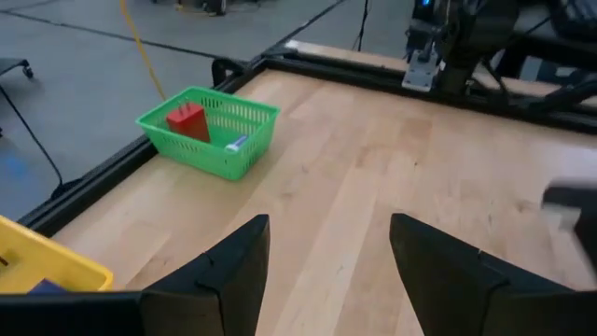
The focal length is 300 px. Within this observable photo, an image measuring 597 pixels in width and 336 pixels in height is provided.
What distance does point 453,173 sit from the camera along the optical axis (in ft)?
1.330

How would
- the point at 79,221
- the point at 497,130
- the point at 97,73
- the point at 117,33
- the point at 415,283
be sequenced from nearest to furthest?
the point at 415,283 → the point at 79,221 → the point at 497,130 → the point at 97,73 → the point at 117,33

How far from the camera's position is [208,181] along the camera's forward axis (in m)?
0.383

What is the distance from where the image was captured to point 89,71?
2.549 metres

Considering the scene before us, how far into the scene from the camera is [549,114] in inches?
19.30

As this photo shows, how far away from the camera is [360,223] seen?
339 millimetres

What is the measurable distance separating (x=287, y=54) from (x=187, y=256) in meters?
0.501

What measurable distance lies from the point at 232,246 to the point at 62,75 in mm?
3222

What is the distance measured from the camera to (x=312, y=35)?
10.695 ft

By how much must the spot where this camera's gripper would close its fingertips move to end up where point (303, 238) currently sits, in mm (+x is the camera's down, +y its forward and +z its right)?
(53, 214, -7)

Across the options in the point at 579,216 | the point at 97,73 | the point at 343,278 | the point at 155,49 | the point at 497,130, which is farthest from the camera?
the point at 155,49

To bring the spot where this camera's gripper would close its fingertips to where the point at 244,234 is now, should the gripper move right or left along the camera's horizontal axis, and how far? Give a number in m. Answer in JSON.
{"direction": "left", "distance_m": 0.026}

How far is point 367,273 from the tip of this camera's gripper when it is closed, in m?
0.208

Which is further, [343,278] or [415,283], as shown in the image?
[343,278]

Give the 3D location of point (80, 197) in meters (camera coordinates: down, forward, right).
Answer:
(0.029, 0.334, -0.246)

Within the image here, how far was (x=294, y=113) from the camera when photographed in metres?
0.511

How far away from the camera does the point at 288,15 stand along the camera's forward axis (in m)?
3.859

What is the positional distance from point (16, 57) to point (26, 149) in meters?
1.637

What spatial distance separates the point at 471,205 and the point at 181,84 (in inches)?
96.90

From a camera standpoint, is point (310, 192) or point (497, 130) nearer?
point (310, 192)

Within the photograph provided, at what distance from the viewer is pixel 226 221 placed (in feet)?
1.106

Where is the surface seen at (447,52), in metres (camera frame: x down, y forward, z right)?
(-0.199, 0.505, 0.246)

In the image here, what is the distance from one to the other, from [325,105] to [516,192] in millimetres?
312

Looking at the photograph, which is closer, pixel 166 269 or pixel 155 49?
pixel 166 269

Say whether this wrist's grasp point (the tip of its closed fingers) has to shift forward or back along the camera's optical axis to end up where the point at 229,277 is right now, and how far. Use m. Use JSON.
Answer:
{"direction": "back", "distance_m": 0.045}

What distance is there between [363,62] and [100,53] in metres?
3.132

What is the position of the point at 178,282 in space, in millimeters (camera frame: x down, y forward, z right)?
(23, 61, -25)
